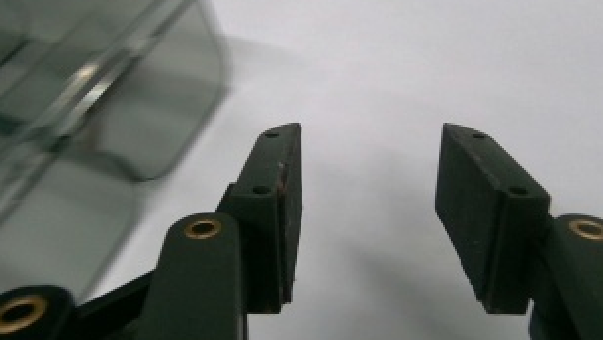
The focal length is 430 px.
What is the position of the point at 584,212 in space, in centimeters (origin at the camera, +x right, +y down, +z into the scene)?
(8.7, 1.3, 12.5)

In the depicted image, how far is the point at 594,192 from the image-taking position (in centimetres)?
12.8

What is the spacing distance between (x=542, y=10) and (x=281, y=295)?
0.544ft

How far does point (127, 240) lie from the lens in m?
0.150

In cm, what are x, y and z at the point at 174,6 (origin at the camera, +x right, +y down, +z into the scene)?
(-4.1, -5.3, 13.9)

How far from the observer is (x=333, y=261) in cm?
13.3

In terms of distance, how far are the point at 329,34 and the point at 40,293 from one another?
152mm

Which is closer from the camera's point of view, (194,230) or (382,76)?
(194,230)

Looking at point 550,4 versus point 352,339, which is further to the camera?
point 550,4

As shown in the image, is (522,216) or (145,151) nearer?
(522,216)

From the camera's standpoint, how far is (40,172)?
0.374ft

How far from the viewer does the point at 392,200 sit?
0.140 meters

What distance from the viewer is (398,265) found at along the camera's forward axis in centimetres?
12.9

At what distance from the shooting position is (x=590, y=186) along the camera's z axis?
129mm

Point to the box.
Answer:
(44, 93)

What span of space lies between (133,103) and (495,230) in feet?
0.360

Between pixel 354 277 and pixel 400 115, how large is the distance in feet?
0.205

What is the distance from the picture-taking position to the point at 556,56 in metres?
0.158
